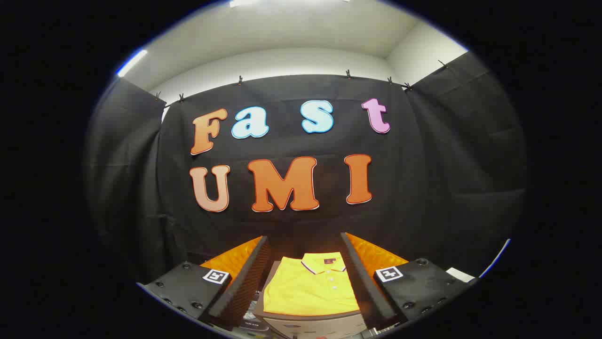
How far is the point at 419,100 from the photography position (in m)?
0.876

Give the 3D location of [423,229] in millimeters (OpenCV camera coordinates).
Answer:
(937, 519, 839)

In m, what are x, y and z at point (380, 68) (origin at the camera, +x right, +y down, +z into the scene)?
(0.852, -1.353, 1.142)

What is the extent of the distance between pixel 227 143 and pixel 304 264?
0.853 metres

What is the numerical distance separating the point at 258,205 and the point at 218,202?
25.6 cm

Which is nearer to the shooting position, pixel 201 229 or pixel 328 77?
pixel 201 229

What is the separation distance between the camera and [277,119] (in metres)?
0.885

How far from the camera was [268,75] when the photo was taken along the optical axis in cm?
101.8

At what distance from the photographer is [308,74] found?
105.2 cm

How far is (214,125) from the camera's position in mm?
847

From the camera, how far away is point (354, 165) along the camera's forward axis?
0.870 metres

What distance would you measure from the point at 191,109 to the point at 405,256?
2.171 meters

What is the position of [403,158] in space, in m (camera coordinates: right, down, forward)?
(0.693, -0.108, 0.901)

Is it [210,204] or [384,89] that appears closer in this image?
[210,204]

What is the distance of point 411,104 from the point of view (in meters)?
0.964

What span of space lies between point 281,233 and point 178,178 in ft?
2.678

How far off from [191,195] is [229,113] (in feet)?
2.240

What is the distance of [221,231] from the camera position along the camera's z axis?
30.20 inches

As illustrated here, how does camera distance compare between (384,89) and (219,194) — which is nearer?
(219,194)

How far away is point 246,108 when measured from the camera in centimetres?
88.4

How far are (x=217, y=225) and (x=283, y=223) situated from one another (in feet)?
1.391
